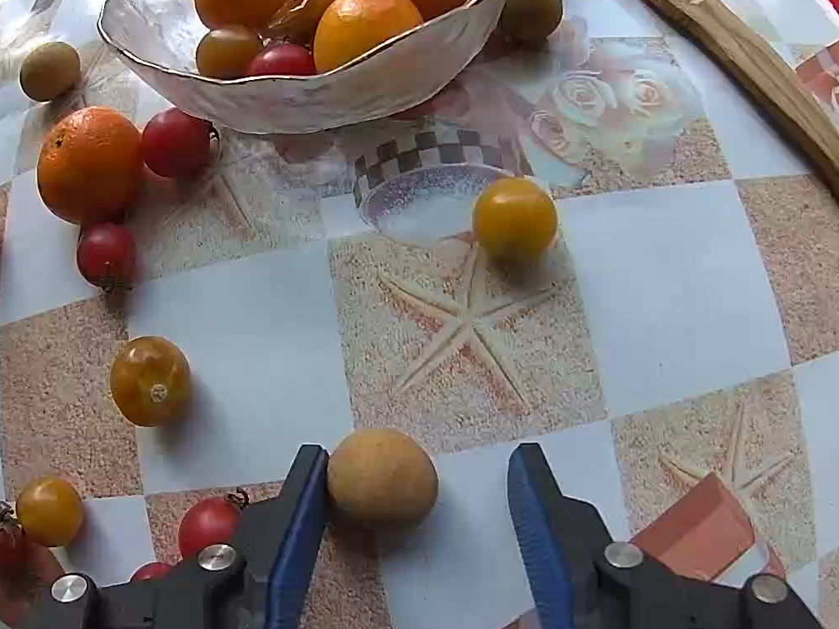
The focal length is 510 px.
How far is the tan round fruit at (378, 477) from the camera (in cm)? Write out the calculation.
Actual span ≈ 2.5 cm
Opposite edges: (327, 477), (436, 477)
Span in the image = 436 − 327 = 109 px
Depth = focal length × actual span ÷ span in the image = 510 × 2.5 ÷ 109 = 11.7 cm
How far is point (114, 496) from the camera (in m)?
0.128
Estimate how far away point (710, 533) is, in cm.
11.9
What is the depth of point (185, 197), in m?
0.147
